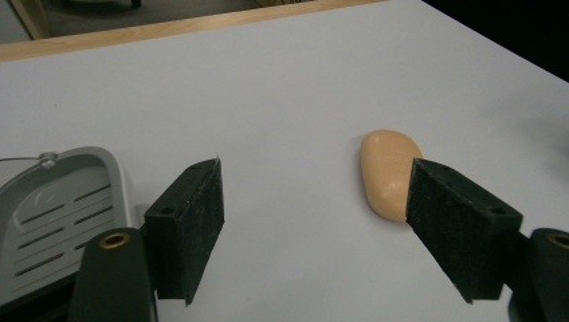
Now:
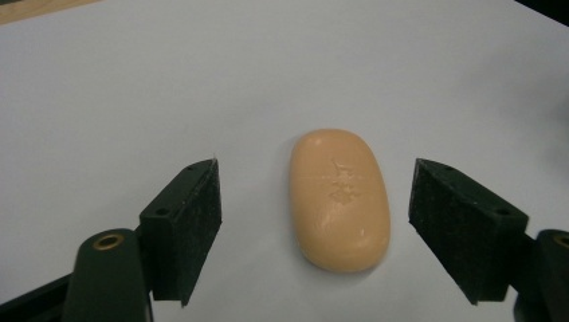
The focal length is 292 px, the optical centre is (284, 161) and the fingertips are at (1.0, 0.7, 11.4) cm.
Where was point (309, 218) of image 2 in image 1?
[375, 188]
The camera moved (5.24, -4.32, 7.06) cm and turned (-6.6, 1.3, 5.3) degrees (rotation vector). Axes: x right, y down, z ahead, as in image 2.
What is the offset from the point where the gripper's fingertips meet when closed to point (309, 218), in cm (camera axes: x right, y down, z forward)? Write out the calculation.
In image 1: (375, 188)
Lens distortion: small
Without the rotation = (375, 188) rotated by (6.6, -1.3, -5.3) degrees = (368, 146)
Shift in y = 146 - 218 = -72 px
Pixels from centre = 146 - 161 = -15 px
Depth = (focal length · move down - pixels from centre · move ahead) / shift = (292 · (-4.32) - (-15) · 7.06) / (-72) = (-1261.44 - (-105.9)) / (-72) = -1155.54 / (-72) = 16.0 cm
Right of the camera = (x - centre x) · depth / focal length = (309 - 284) · 16.0 / 292 = 1.4 cm
Down from the camera = (y - centre y) · depth / focal length = (218 - 161) · 16.0 / 292 = 3.1 cm
Offset = (right, down, depth) - fingertips = (1.4, 3.1, 16.0) - (1.0, 0.7, 11.4) = (0.4, 2.4, 4.6) cm
Between the fingers? no
